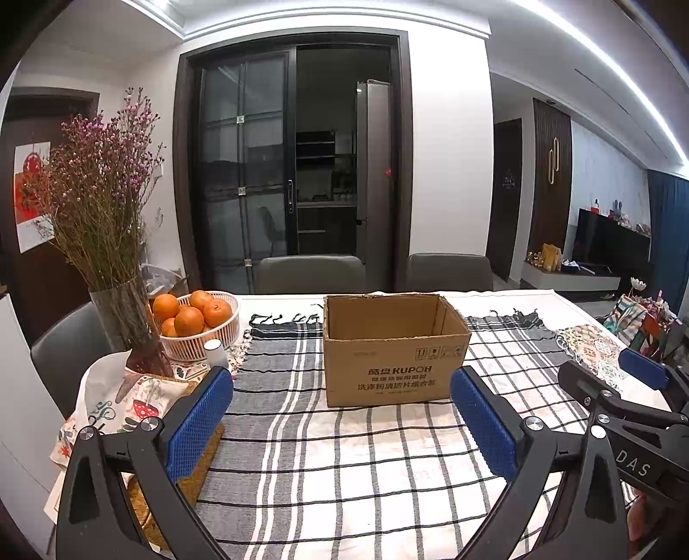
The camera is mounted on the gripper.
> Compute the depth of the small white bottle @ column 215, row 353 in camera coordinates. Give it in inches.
Approximately 18.7 in.
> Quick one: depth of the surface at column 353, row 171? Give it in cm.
I'd say 346.4 cm.
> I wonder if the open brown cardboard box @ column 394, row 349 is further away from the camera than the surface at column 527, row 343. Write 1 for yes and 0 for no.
0
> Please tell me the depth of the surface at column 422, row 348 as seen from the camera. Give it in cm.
That's 37.9 cm.
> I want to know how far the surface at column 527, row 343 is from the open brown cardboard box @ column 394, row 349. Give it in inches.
Estimated: 18.2 in.
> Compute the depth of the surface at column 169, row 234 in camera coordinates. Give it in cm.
154.4 cm from the camera.
